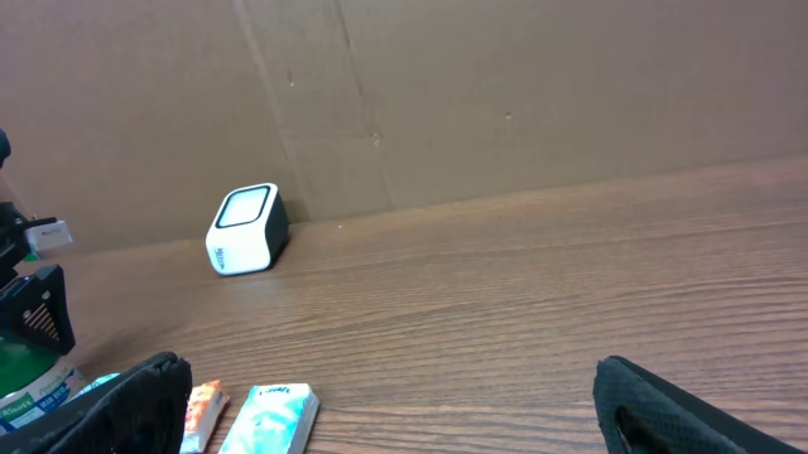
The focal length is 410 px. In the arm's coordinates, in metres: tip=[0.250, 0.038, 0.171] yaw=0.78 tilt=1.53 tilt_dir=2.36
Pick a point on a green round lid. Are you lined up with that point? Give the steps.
Green round lid: pixel (27, 363)
Going straight down, the gripper lands: below the image
Error right in the image ≈ -0.325 m
Error up in the image ≈ 0.167 m
Image right, in the arm's axes = (cos(yaw), sin(yaw)) = (cos(0.78), sin(0.78)) = (0.711, 0.703)
Image up, in the arm's axes = (-sin(yaw), cos(yaw)) = (-0.703, 0.711)
Move = error right × image right + error up × image up = -0.325 × (0.711, 0.703) + 0.167 × (-0.703, 0.711) = (-0.348, -0.110) m
Target = tip + move = (0.250, 0.038) + (-0.348, -0.110) = (-0.098, -0.072) m
Length of the move = √((-0.348)² + (-0.110)²) = 0.365 m
Lined up (within 0.02 m)? 0.365 ≥ 0.02, so no
